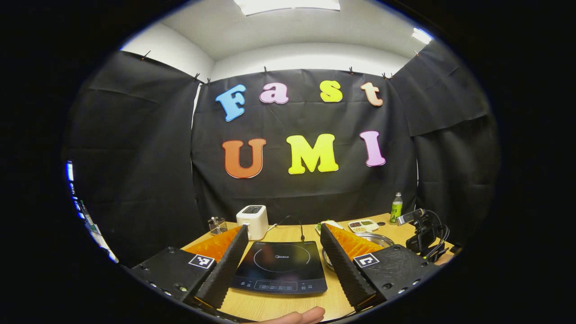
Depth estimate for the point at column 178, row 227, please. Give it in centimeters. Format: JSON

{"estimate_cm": 65.2}

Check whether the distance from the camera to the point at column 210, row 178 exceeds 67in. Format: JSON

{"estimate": false}

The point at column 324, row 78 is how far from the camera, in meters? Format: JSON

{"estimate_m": 1.009}

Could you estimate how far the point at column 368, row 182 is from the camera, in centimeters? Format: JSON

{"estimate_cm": 89.2}

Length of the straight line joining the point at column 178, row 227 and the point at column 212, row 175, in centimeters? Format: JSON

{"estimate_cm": 49.9}

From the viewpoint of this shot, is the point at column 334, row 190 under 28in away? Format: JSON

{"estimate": false}

